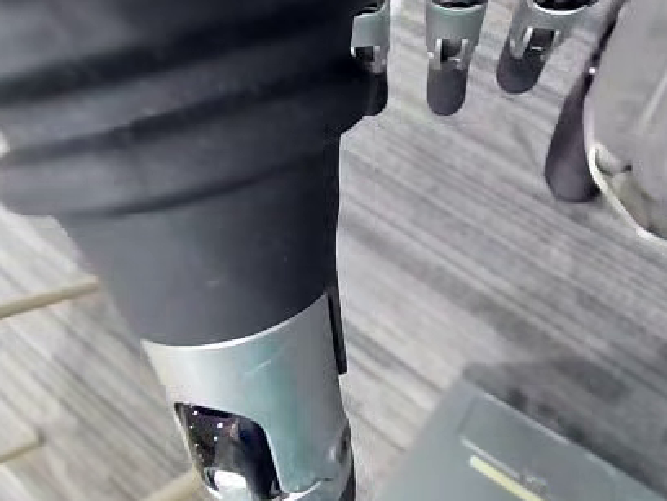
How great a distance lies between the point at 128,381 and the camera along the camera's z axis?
0.830 metres

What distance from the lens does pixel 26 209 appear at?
0.058 metres

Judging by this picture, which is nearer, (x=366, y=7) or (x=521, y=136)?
(x=366, y=7)

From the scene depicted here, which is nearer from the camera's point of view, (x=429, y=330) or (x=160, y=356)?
(x=160, y=356)

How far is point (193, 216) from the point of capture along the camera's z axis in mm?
57

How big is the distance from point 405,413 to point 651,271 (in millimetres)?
322

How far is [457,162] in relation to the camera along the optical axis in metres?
0.535

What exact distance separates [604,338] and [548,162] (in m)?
0.191

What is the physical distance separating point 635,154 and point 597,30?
0.327 m

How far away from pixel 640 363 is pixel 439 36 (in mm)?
475

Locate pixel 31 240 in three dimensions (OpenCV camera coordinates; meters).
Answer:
(-0.517, -0.019, 0.879)

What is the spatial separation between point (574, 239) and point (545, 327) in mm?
101

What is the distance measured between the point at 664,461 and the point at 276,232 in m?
0.594

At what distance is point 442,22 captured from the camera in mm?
139

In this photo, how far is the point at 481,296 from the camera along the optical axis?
0.550 metres

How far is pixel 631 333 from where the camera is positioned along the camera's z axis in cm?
48.9

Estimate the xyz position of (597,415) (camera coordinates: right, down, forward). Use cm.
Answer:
(27.9, 17.4, 51.8)

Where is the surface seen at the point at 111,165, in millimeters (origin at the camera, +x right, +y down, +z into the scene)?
(-23, -9, 53)

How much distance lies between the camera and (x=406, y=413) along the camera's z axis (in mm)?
617

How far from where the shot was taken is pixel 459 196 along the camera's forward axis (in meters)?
0.541

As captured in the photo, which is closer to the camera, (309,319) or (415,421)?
(309,319)
